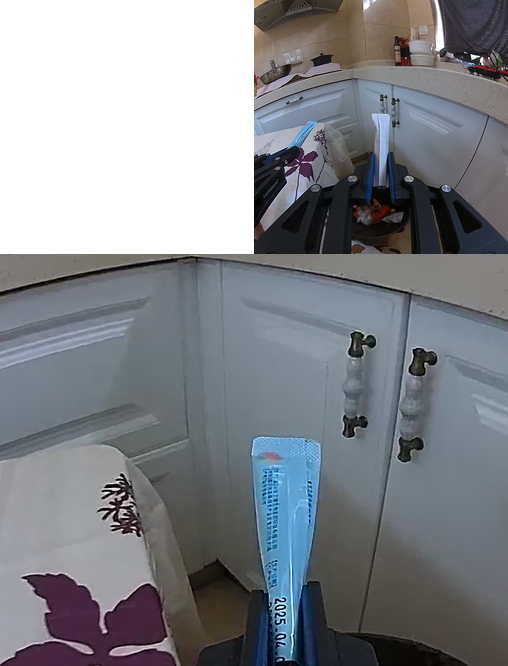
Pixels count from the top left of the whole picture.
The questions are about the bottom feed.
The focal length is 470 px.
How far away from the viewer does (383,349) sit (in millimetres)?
457

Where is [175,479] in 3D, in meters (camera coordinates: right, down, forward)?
(-0.144, 0.035, 0.858)

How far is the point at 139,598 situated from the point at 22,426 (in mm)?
500

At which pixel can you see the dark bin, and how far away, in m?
[439, 662], 0.389 m

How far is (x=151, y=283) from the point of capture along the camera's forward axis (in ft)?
2.180

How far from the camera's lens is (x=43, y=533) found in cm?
29.0

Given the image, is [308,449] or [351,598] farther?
[351,598]

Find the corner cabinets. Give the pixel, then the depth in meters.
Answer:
[308, 401], 0.584 meters

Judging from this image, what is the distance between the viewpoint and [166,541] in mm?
510

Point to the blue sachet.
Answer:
(288, 525)

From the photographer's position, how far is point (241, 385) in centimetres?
70.1

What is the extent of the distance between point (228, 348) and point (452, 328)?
1.255ft

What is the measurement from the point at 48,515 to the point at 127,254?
44.8cm

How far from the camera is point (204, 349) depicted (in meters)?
0.752

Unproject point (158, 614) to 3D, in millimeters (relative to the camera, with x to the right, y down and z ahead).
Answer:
(-50, 80, 233)

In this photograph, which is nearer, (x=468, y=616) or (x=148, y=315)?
(x=468, y=616)

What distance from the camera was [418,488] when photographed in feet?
1.573

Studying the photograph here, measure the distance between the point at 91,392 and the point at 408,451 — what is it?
474 millimetres

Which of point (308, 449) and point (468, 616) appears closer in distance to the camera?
point (308, 449)

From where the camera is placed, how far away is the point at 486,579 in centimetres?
43.3
